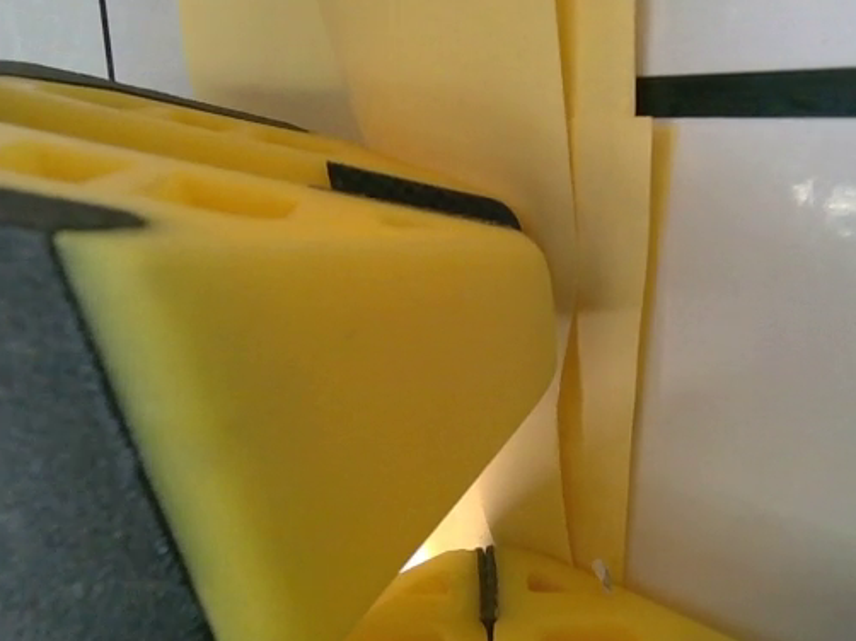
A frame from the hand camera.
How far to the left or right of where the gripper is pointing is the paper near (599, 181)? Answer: 1.1 centimetres right
